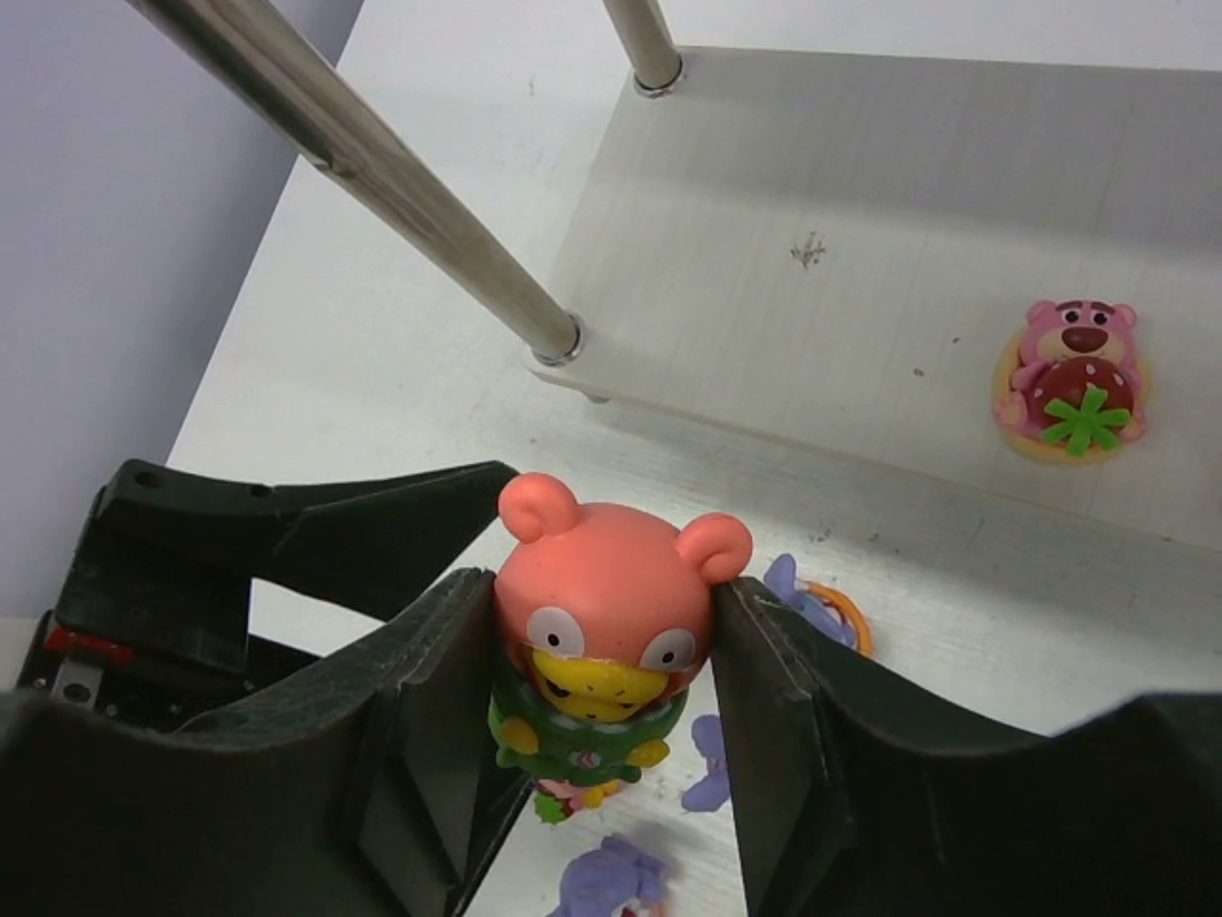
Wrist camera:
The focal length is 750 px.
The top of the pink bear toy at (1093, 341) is 11.9 cm above the table.
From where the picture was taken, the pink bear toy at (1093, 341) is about 26.5 cm away.
